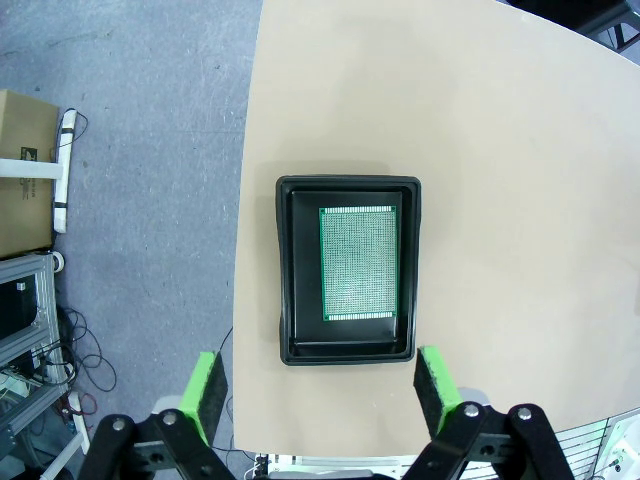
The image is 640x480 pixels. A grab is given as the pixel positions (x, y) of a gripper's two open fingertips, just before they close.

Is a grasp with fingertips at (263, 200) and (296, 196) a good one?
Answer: No

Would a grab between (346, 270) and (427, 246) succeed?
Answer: Yes

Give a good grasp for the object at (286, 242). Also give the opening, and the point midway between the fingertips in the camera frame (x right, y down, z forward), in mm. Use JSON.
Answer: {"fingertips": [[351, 270], [421, 269]], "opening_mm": 75, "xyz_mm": [70, 25, 369]}

